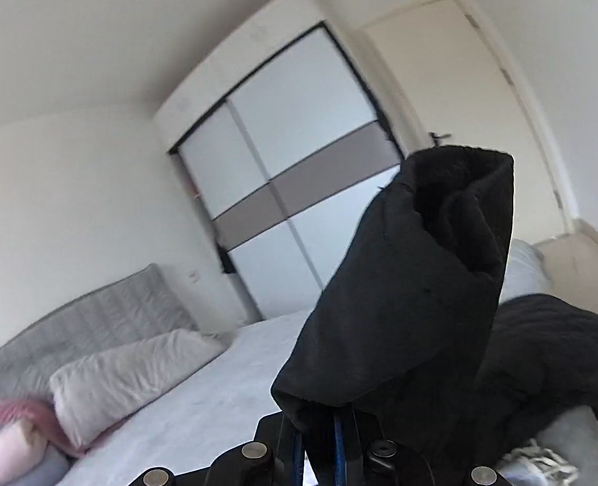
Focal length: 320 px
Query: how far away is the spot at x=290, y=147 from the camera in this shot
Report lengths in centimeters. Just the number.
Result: 207.0
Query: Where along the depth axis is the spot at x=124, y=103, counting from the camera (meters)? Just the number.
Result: 2.412
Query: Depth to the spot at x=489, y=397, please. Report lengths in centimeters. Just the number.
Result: 26.7
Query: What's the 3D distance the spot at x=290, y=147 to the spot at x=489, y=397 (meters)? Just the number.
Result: 1.984
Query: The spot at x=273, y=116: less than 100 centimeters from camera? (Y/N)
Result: N
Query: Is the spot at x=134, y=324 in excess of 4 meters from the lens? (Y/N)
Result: N
